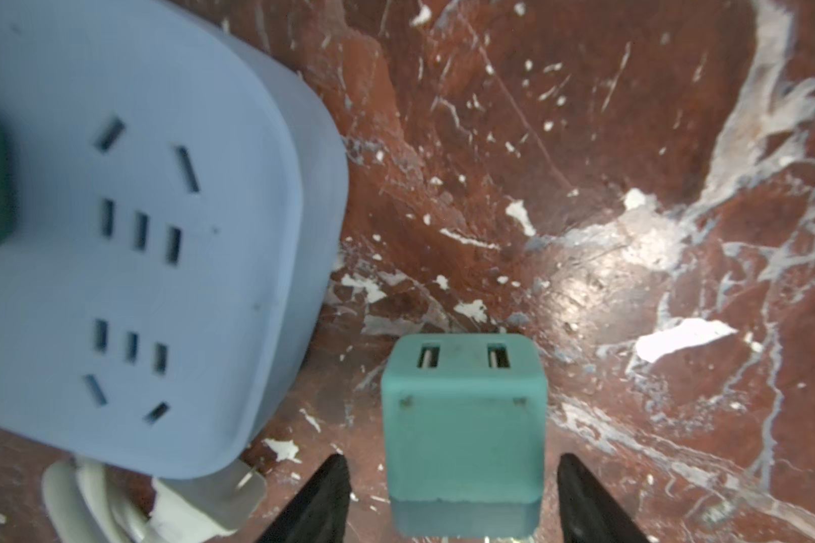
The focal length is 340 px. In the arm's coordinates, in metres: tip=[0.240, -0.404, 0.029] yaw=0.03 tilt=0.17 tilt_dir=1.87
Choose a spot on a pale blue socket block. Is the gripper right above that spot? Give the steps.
Pale blue socket block: at (129, 242)
Spot straight below the gripper: (451, 476)
Gap right in the image ~ -0.061 m
Gap up in the image ~ 0.064 m
Image right, in the arm's axes = (cos(yaw), sin(yaw)) = (cos(0.03), sin(0.03)) = (1.000, 0.030)
Image up, in the arm's axes = (-sin(yaw), cos(yaw)) = (-0.030, 1.000)
Move = gap right * image right + gap up * image up = -0.061 * (1.000, 0.030) + 0.064 * (-0.030, 1.000) = (-0.063, 0.062) m
Target = tip + move = (0.240, -0.404) + (-0.063, 0.062) = (0.177, -0.342) m
Length of the move = sqrt((-0.063)**2 + 0.062**2) = 0.088 m
Lined up (within 0.02 m)? 0.088 >= 0.02, so no
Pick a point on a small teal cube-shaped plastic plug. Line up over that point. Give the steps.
Small teal cube-shaped plastic plug: at (461, 424)
Spot straight below the gripper: (451, 476)
Gap right in the image ~ 0.003 m
Gap up in the image ~ 0.022 m
Image right, in the arm's axes = (cos(yaw), sin(yaw)) = (cos(0.03), sin(0.03)) = (1.000, 0.030)
Image up, in the arm's axes = (-sin(yaw), cos(yaw)) = (-0.030, 1.000)
Move = gap right * image right + gap up * image up = 0.003 * (1.000, 0.030) + 0.022 * (-0.030, 1.000) = (0.002, 0.022) m
Target = tip + move = (0.240, -0.404) + (0.002, 0.022) = (0.242, -0.382) m
Length of the move = sqrt(0.002**2 + 0.022**2) = 0.022 m
Lined up before moving (within 0.02 m)? 0.022 >= 0.02, so no
